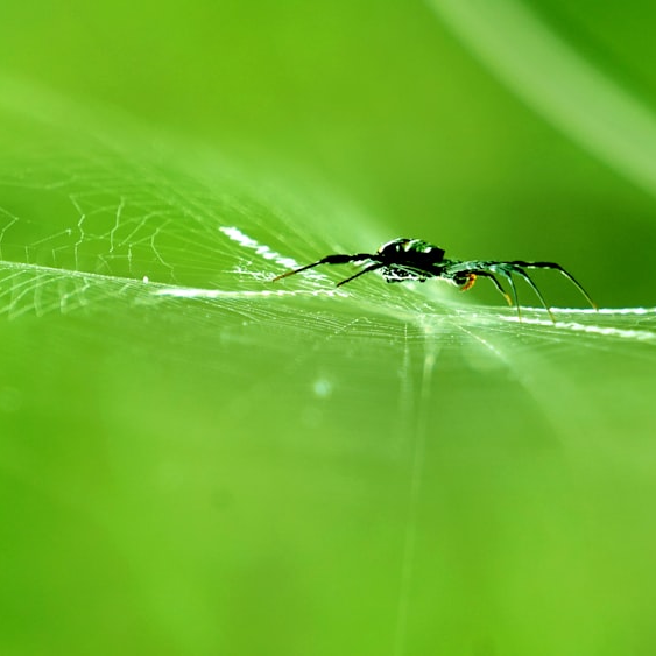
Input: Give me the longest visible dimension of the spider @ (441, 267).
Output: Approximately 3.0 cm.
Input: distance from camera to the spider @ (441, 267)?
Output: Approximately 8.1 cm.
